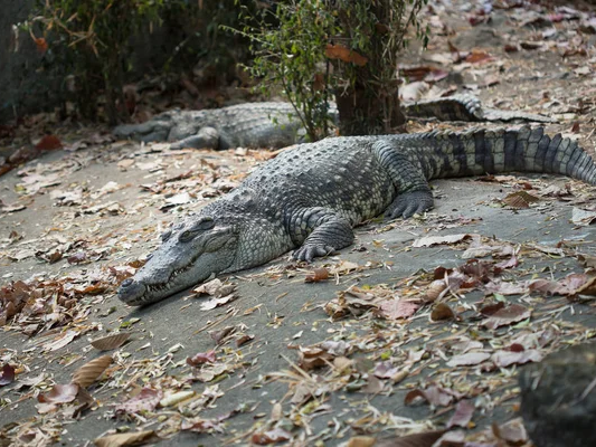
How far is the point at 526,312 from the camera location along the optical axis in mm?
3492

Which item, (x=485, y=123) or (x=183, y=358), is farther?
(x=485, y=123)

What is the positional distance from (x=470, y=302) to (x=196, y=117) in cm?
777

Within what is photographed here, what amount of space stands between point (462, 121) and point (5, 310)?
5411 mm

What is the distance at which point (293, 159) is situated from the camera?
6.13m

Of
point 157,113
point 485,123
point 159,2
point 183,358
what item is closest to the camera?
point 183,358

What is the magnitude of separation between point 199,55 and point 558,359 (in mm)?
9983

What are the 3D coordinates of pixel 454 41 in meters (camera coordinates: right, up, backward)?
(2.55, 2.95, -11.72)

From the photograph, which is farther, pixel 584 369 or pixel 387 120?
pixel 387 120

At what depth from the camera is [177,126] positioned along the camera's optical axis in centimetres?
1073

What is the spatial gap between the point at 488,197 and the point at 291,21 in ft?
8.60

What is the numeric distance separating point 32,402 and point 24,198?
4866mm

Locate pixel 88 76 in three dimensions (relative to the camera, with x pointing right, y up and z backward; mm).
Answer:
(-3151, 2216, -10951)

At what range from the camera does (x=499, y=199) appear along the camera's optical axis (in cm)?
567

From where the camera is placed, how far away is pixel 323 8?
679 centimetres

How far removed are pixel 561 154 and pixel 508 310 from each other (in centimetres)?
319

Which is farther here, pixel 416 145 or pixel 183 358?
pixel 416 145

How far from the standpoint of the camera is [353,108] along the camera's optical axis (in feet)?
25.1

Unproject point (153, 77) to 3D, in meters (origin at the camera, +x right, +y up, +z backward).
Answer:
(-2.50, 2.53, -12.57)

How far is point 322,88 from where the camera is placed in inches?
289

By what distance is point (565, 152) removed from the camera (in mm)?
6252

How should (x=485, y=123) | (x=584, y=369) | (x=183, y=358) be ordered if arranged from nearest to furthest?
1. (x=584, y=369)
2. (x=183, y=358)
3. (x=485, y=123)

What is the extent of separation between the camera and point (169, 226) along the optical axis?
656 centimetres
